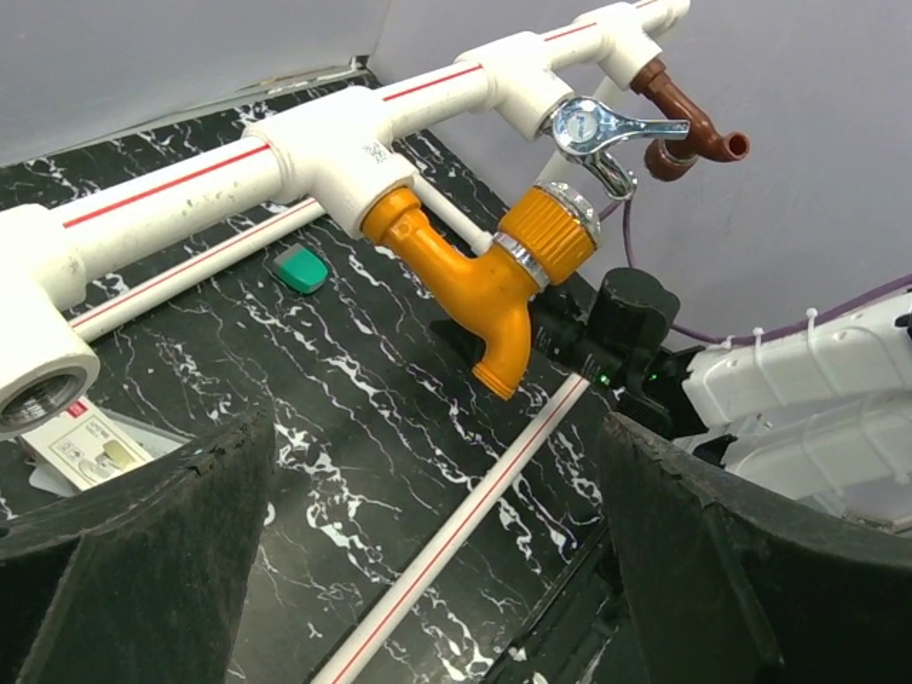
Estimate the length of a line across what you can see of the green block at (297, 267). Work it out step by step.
Real span ≈ 5.4 cm
Endpoints: (284, 253), (318, 288)
Span in the image = √((318 - 284)² + (288 - 253)²) = 49 px
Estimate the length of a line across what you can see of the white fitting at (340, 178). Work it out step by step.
Real span ≈ 5.6 cm
Endpoints: (308, 103), (361, 224)
Span in the image = √((361 - 308)² + (224 - 103)²) = 132 px
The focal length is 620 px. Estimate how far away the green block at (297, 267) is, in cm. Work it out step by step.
Distance = focal length × real span / span in the image = 620 × 5.4 / 49 = 68.3 cm
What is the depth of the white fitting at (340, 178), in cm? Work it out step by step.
Distance = focal length × real span / span in the image = 620 × 5.6 / 132 = 26.3 cm
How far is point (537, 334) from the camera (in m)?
0.621
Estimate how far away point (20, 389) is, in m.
0.162
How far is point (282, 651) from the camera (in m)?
0.493
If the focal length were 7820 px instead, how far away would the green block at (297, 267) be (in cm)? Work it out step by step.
Distance = focal length × real span / span in the image = 7820 × 5.4 / 49 = 861.8 cm
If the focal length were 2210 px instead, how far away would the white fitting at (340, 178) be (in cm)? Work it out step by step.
Distance = focal length × real span / span in the image = 2210 × 5.6 / 132 = 93.8 cm
